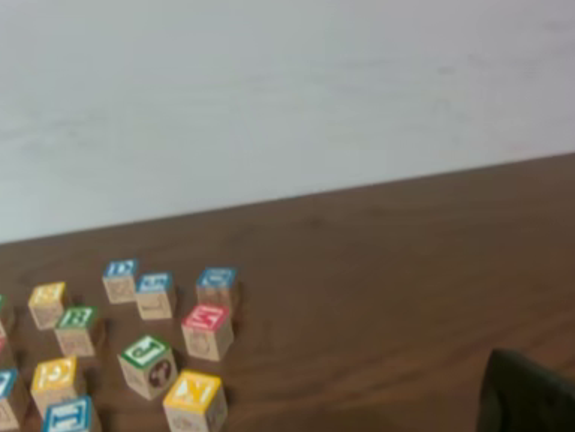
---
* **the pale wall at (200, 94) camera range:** 569 mm
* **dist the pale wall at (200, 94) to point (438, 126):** 297 mm
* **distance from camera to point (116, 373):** 369 mm
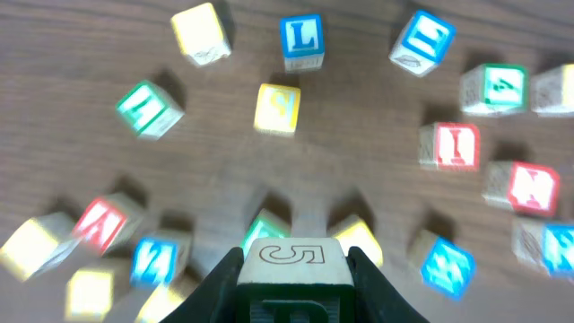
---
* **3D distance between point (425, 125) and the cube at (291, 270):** 205 mm
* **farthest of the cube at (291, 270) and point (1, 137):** point (1, 137)
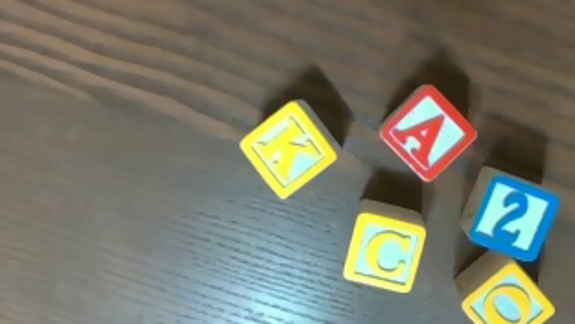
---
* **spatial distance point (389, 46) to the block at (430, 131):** 49 mm
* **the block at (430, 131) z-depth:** 239 mm
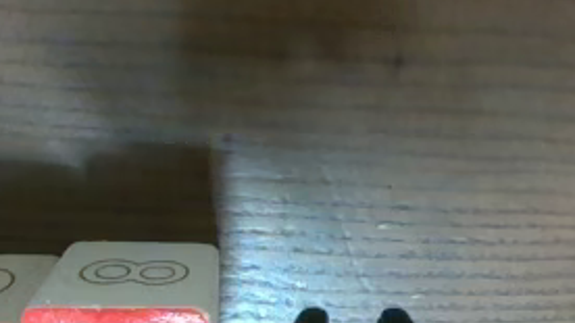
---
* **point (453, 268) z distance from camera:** 148 mm
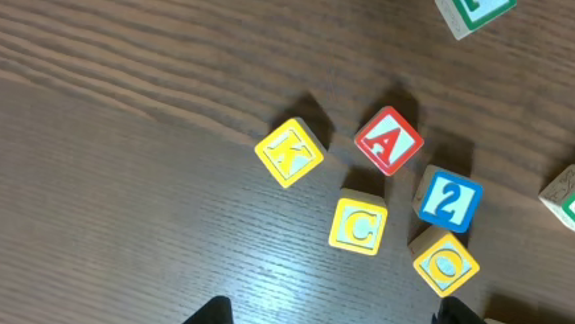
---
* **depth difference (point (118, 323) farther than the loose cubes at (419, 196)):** 59 mm
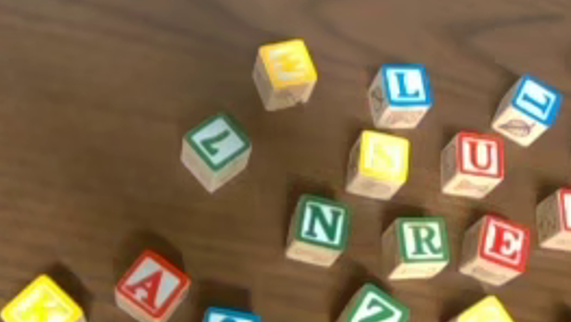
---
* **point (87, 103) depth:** 443 mm
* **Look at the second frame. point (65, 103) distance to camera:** 249 mm
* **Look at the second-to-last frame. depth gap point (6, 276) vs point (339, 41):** 54 mm
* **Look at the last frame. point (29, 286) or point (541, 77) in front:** point (29, 286)
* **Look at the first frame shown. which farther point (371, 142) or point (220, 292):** point (371, 142)
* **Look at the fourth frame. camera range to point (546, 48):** 137 mm
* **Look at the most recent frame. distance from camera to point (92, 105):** 444 mm
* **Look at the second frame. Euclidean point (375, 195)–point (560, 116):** 164 mm
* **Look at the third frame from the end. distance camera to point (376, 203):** 144 mm
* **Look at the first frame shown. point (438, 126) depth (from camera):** 633 mm
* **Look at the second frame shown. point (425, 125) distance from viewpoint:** 240 mm
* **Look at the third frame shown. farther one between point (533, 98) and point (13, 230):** point (13, 230)
